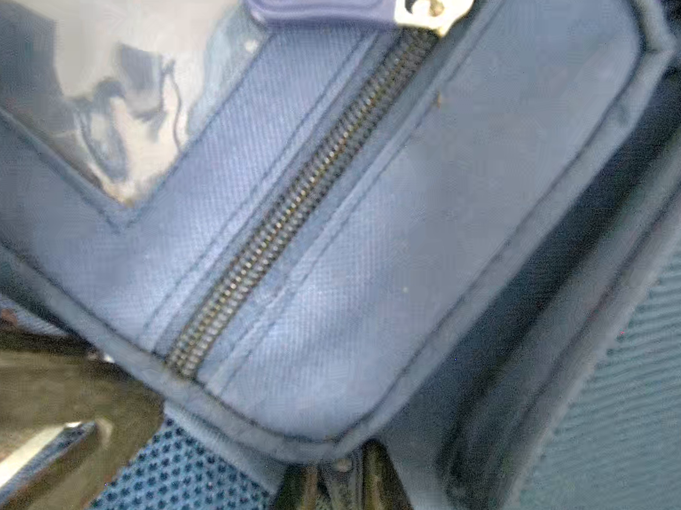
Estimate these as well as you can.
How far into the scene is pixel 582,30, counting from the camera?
6.8 centimeters
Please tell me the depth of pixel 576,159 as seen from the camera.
6.8 centimeters
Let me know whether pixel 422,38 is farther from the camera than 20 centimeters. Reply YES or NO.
NO
